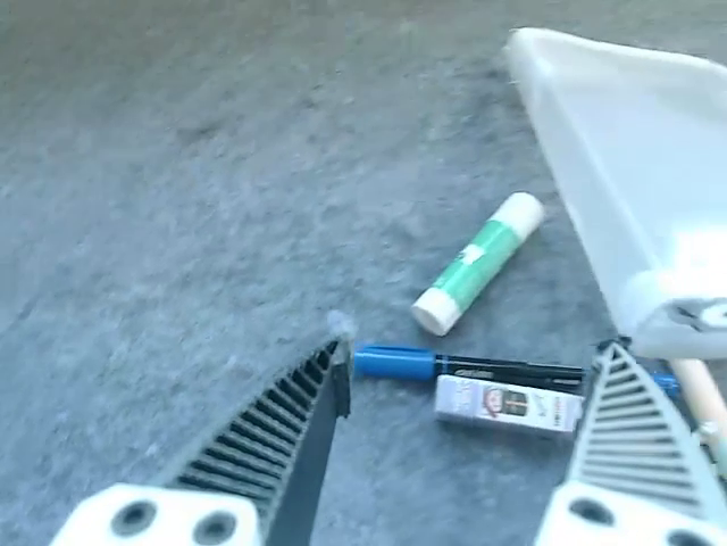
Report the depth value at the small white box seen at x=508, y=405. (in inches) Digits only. 8.2
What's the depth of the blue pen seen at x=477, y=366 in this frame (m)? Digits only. 0.224
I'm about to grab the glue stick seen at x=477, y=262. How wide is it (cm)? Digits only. 1.9
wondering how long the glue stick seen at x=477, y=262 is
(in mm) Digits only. 86
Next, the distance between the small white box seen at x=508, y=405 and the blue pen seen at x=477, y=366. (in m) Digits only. 0.022
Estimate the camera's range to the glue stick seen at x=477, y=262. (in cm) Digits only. 23.8
